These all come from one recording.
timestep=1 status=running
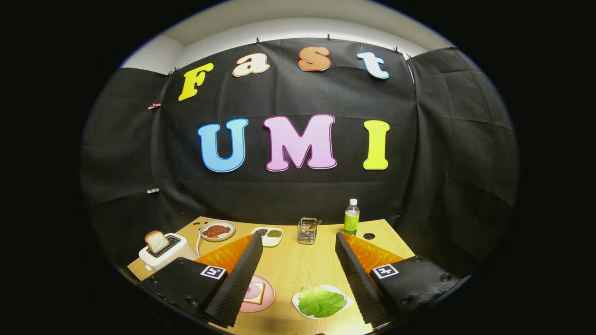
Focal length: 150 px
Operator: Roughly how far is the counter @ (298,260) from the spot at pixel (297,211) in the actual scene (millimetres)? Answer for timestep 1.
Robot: 358 millimetres.
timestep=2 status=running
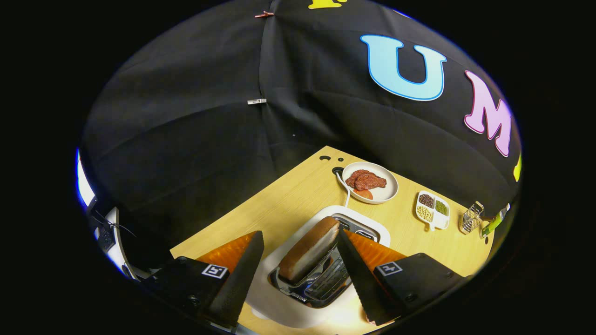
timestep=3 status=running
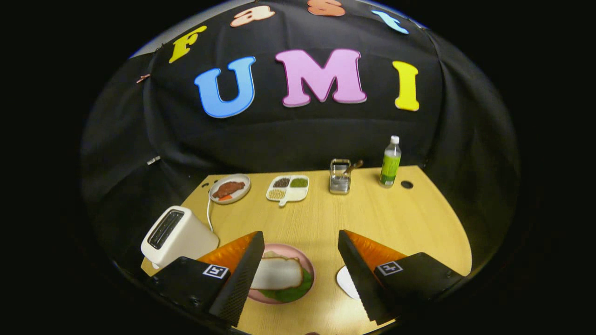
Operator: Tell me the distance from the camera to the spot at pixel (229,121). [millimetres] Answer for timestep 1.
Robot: 722 millimetres.
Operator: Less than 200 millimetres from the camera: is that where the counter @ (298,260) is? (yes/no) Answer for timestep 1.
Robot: No.
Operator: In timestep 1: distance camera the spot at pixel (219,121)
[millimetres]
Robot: 723 millimetres.
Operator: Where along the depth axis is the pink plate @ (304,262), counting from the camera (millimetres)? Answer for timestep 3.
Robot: 293 millimetres.
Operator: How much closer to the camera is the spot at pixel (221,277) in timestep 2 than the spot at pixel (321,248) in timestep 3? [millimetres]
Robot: 281 millimetres.
